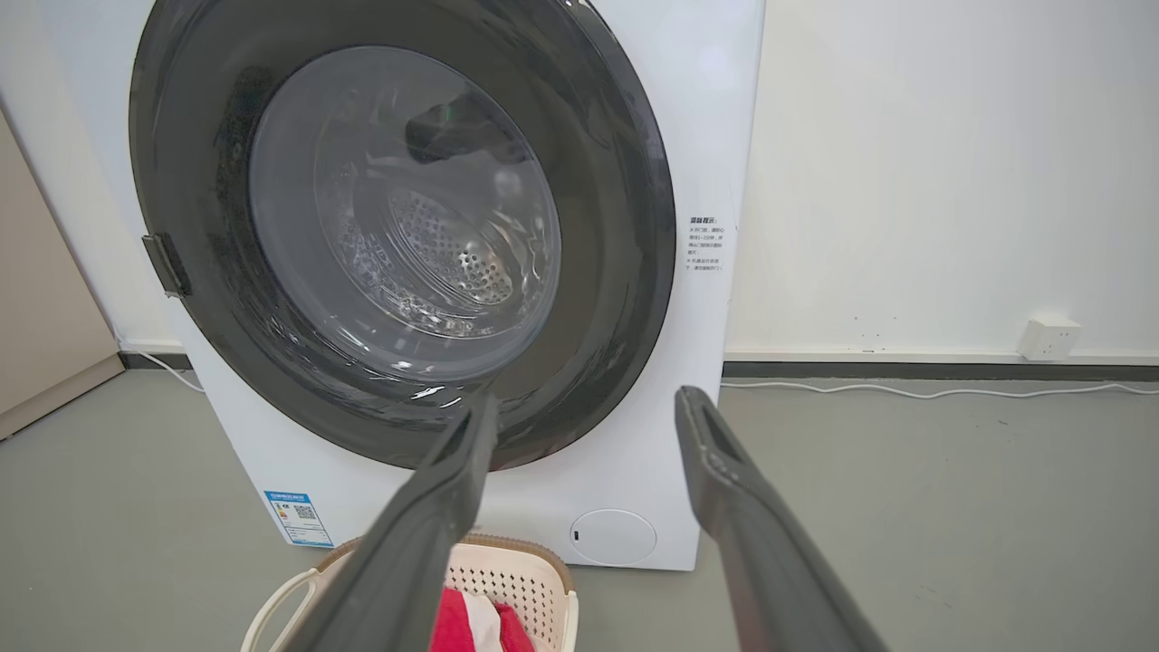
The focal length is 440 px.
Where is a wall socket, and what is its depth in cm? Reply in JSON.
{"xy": [1052, 331], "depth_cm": 81.5}
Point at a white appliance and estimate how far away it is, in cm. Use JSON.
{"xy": [573, 120], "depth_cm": 31.5}
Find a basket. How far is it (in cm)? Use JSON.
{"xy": [504, 569], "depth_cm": 48.3}
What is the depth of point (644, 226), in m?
0.336
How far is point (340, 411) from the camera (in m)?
0.464
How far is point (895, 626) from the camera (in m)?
0.514
